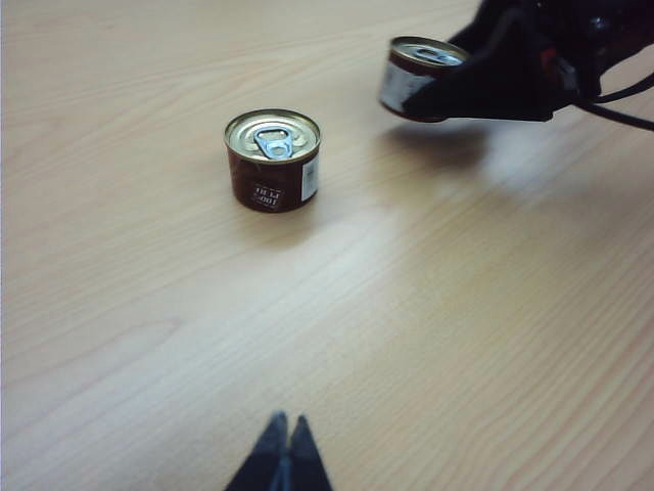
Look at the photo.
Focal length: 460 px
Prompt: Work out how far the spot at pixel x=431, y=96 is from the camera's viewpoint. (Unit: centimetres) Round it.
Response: 28 centimetres

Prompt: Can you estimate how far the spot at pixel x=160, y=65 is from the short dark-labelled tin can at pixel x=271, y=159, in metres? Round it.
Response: 0.22 metres

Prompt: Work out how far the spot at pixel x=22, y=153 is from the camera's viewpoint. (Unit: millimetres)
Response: 302 millimetres

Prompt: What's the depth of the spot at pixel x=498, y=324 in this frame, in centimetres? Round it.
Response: 23 centimetres

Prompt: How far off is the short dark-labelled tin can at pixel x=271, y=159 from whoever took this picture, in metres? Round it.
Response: 0.25 metres

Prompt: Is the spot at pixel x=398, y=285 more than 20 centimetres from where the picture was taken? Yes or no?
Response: yes

